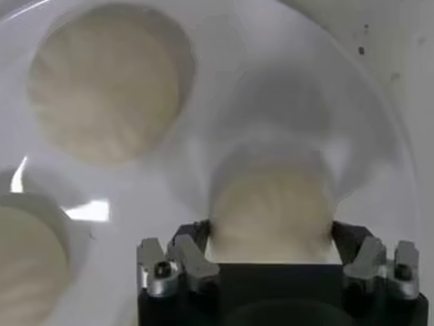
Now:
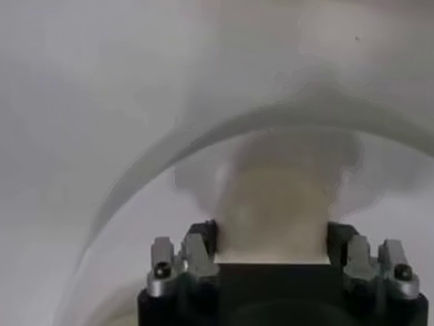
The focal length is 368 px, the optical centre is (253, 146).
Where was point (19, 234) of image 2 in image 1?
out of view
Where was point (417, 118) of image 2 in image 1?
out of view
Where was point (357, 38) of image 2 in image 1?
out of view
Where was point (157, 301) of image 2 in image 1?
on the gripper
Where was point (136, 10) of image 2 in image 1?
out of view
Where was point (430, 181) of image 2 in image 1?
[274, 31]
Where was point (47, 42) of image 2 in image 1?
out of view
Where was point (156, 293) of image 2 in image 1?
on the gripper
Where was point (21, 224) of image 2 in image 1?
out of view
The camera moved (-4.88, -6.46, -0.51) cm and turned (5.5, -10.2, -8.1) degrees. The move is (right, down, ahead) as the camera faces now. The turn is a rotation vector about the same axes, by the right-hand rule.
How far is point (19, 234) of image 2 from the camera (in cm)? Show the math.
Same point in image 1: out of view, so can't triangulate
Depth by eye ≈ 24.4 cm
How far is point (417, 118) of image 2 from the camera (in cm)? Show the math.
Same point in image 1: out of view, so can't triangulate
Depth by eye ≈ 24.5 cm
